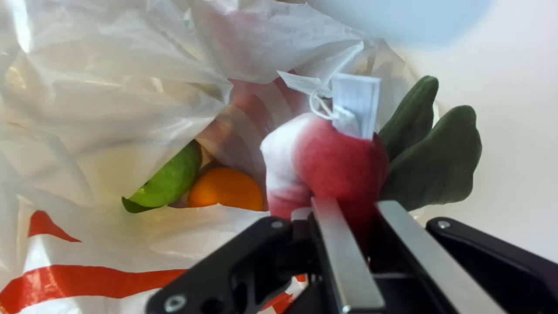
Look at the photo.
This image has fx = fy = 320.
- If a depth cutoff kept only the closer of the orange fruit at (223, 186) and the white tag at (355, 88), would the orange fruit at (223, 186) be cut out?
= yes
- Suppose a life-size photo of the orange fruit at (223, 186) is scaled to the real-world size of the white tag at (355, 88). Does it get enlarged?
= no
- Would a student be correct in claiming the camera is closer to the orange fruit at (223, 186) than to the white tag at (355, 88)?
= no
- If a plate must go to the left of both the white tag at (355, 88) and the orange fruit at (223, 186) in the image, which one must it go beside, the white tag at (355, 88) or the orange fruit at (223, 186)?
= the orange fruit
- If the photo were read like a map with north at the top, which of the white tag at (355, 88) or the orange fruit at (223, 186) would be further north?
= the white tag
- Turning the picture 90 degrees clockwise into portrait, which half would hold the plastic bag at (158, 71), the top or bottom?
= top
